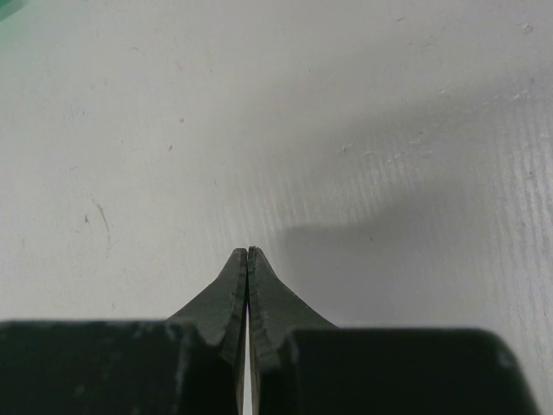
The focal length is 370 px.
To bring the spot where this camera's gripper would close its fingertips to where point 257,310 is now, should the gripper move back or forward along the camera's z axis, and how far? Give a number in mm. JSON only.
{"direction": "back", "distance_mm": 63}

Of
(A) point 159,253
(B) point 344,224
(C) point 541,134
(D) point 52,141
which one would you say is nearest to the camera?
(C) point 541,134

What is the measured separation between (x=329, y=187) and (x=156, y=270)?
11.5 centimetres

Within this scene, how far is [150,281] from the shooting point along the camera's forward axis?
0.719 ft

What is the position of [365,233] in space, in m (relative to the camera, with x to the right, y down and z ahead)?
(0.038, 0.011, 0.165)

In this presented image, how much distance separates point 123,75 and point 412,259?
18.9 cm

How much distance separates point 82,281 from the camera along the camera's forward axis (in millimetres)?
246

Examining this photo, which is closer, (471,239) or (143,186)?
(471,239)

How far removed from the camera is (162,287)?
21.6 centimetres

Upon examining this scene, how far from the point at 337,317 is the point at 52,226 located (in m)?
0.21

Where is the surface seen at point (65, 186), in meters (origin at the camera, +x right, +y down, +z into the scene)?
(-0.146, -0.015, 0.247)

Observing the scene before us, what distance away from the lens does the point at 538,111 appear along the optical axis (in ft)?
0.45

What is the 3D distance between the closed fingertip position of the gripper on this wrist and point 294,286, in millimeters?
42

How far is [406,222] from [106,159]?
179 millimetres

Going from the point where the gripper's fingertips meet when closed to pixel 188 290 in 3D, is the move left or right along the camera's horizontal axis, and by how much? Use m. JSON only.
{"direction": "left", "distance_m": 0.039}

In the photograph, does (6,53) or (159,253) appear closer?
(159,253)

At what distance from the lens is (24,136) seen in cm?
26.2

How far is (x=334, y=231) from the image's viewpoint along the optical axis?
171mm

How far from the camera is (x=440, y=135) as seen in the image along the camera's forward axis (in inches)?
5.93

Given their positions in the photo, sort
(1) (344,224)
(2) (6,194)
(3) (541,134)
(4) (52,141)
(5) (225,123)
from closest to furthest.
1. (3) (541,134)
2. (1) (344,224)
3. (5) (225,123)
4. (4) (52,141)
5. (2) (6,194)

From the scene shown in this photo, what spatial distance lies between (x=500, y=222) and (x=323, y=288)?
0.08m

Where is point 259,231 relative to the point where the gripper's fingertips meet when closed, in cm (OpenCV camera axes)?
(0.3, -0.7, 3.8)

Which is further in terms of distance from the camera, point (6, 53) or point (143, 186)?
point (6, 53)

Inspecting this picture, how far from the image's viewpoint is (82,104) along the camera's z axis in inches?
9.23

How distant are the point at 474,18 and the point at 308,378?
6.20 inches

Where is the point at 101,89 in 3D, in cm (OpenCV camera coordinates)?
(-11.0, -7.4, 22.6)

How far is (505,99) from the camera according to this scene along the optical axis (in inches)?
5.56
